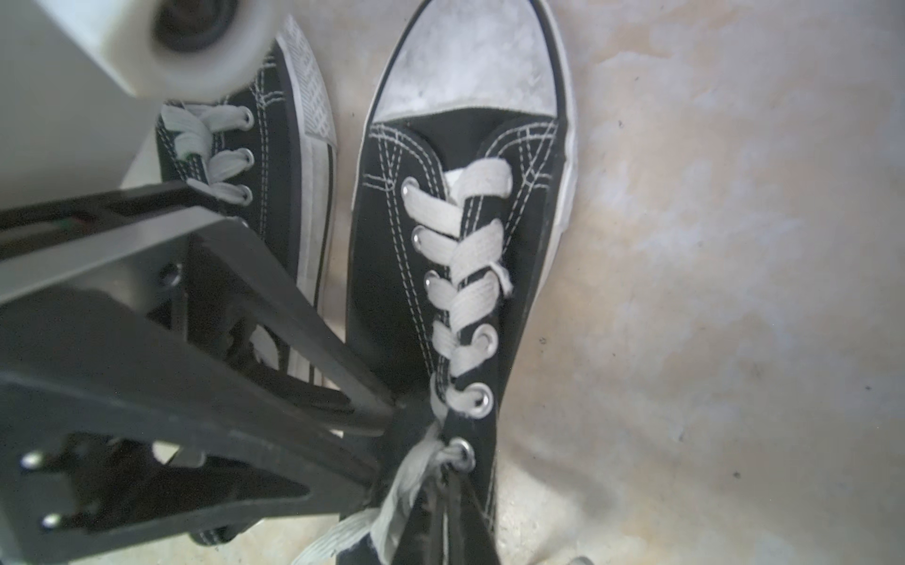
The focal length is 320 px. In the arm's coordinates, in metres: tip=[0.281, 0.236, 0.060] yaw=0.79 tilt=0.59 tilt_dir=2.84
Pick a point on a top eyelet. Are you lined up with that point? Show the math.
Top eyelet: pixel (467, 451)
Spot straight below the gripper: (448, 475)
Error right in the image ≈ 0.006 m
Error up in the image ≈ 0.009 m
Image right, in the arm's axes = (cos(yaw), sin(yaw)) = (cos(0.79), sin(0.79)) = (0.704, 0.710)
Image up, in the arm's axes = (-sin(yaw), cos(yaw)) = (-0.710, 0.704)
Move = error right * image right + error up * image up = 0.006 * (0.704, 0.710) + 0.009 * (-0.710, 0.704) = (-0.002, 0.011) m
New position = tip + move = (0.281, 0.236) + (-0.002, 0.011) = (0.279, 0.247) m
Distance to move = sqrt((-0.002)^2 + 0.011^2) = 0.011 m
Lined up (within 0.02 m)? 0.011 < 0.02, so yes
